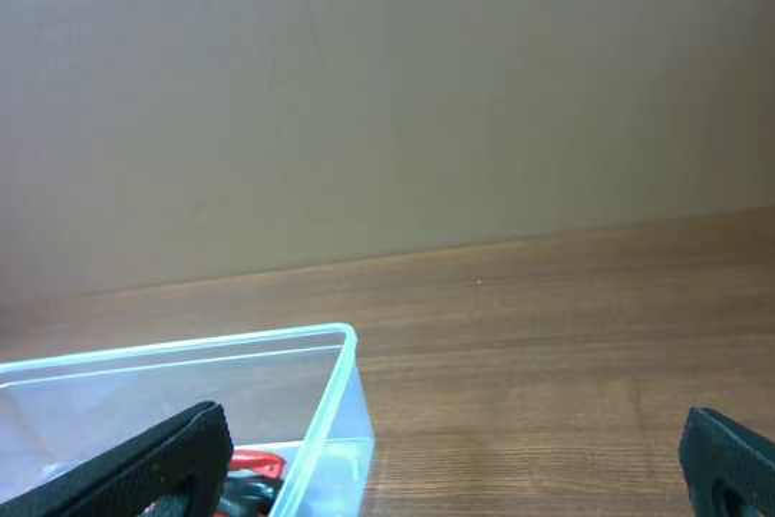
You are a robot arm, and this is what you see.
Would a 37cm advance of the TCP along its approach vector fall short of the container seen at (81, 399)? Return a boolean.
False
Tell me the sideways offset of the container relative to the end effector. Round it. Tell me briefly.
Something like 29cm left.
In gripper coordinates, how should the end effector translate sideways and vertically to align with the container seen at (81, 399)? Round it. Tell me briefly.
It's 29cm left and 18cm down.
